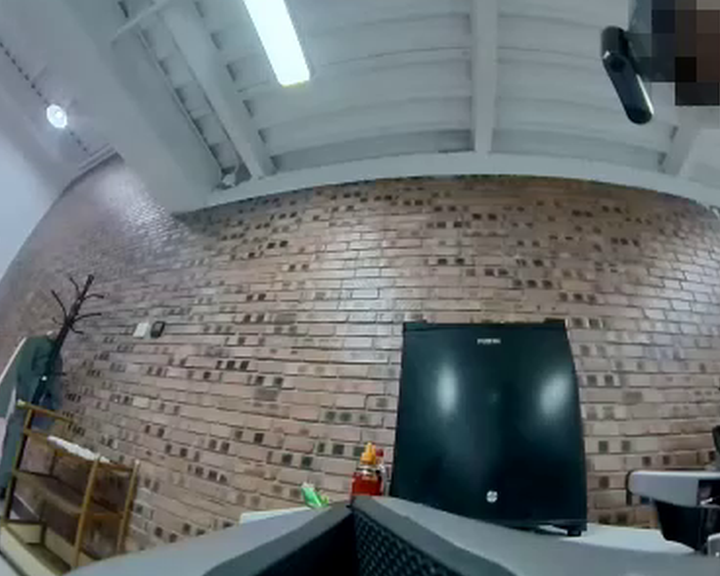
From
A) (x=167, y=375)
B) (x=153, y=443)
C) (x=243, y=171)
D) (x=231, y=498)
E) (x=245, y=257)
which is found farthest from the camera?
(x=243, y=171)

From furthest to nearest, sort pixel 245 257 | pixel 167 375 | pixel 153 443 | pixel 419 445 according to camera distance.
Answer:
pixel 245 257, pixel 167 375, pixel 153 443, pixel 419 445

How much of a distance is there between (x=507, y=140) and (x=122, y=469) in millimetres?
2940

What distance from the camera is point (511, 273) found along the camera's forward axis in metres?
1.247

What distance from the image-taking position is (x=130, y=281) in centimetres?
181.9

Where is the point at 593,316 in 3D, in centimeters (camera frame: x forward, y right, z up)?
(105.2, 96.7, -7.2)

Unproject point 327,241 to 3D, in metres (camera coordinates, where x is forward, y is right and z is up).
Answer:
(1.570, -0.167, 0.244)

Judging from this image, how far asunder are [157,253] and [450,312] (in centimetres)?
200.6

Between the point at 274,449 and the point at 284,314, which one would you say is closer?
the point at 274,449

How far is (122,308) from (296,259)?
1283 millimetres

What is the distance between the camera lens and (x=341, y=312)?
127.6 cm

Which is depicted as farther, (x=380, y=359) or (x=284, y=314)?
(x=284, y=314)

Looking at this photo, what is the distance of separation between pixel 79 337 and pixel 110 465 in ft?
4.254

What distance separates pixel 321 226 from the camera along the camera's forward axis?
1.661 metres

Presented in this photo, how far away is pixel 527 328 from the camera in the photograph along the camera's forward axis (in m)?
0.656

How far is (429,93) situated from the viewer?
1.816m

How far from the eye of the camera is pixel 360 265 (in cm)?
142.2

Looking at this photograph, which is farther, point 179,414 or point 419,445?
point 179,414

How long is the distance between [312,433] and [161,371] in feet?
2.956

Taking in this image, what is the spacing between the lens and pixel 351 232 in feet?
5.184

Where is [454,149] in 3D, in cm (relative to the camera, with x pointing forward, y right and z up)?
(209.8, 67.8, 101.8)

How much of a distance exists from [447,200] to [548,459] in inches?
55.02

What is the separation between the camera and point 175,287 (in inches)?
64.58
